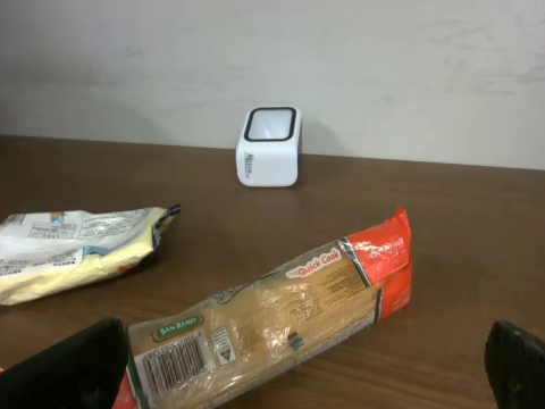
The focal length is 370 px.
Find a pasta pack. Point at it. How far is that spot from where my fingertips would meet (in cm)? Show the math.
Where the fingertips would meet: at (303, 338), depth ≈ 9.5 cm
Pasta pack: at (285, 318), depth ≈ 26.4 cm
Forward = object depth - fingertip depth = 26.4 - 9.5 = 16.9 cm
Right of the fingertips ≈ -1.3 cm
Down from the fingertips ≈ 4.8 cm
Straight-line distance = sqrt(forward^2 + right^2 + down^2) = sqrt(16.9^2 + (-1.3)^2 + 4.8^2) = 17.6 cm
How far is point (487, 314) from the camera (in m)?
0.321
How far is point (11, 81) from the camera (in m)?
0.781
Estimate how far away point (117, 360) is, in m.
0.091
